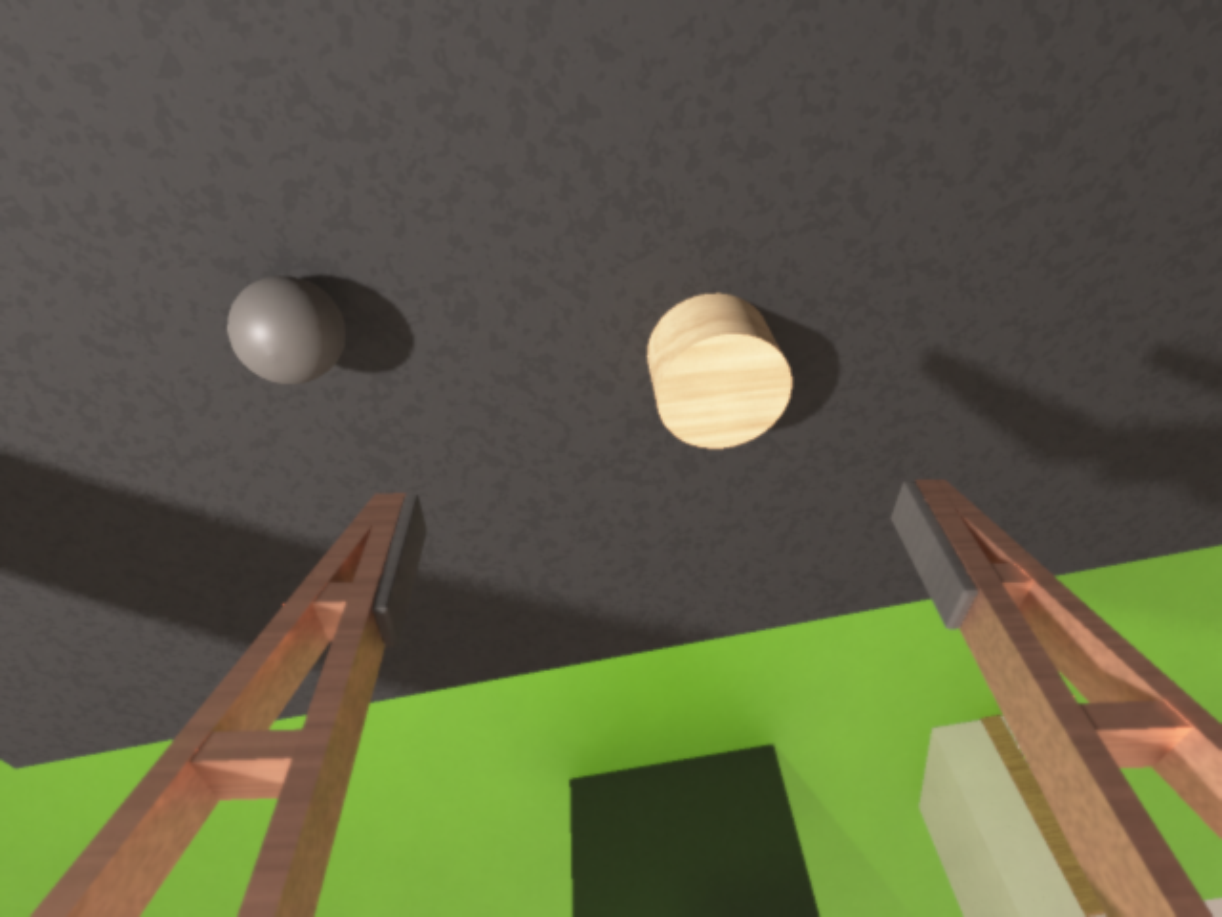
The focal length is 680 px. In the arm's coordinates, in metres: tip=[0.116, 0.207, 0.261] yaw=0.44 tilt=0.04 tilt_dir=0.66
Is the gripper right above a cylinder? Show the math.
Cylinder: pixel (716, 371)
Going straight down, the gripper lands at: (598, 168)
Error right in the picture ≈ 0.043 m
Error up in the picture ≈ -0.067 m
Picture right, in the arm's axes = (cos(yaw), sin(yaw)) = (cos(0.44), sin(0.44)) = (0.905, 0.426)
Picture up, in the arm's axes = (-sin(yaw), cos(yaw)) = (-0.426, 0.905)
Move = error right × picture right + error up × picture up = 0.043 × (0.905, 0.426) + (-0.067) × (-0.426, 0.905) = (0.067, -0.042) m
Goal = tip + move = (0.116, 0.207) + (0.067, -0.042) = (0.183, 0.165) m
Distance to move = √(0.067² + (-0.042)²) = 0.079 m
Lined up (within 0.02 m)? 0.079 ≥ 0.02, so no
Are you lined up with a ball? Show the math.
Ball: pixel (287, 329)
Going straight down, the gripper lands at: (598, 168)
Error right in the picture ≈ -0.111 m
Error up in the picture ≈ -0.041 m
Picture right, in the arm's axes = (cos(yaw), sin(yaw)) = (cos(0.44), sin(0.44)) = (0.905, 0.426)
Picture up, in the arm's axes = (-sin(yaw), cos(yaw)) = (-0.426, 0.905)
Move = error right × picture right + error up × picture up = -0.111 × (0.905, 0.426) + (-0.041) × (-0.426, 0.905) = (-0.083, -0.084) m
Goal = tip + move = (0.116, 0.207) + (-0.083, -0.084) = (0.033, 0.123) m
Distance to move = √((-0.083)² + (-0.084)²) = 0.118 m
Lined up (within 0.02 m)? 0.118 ≥ 0.02, so no
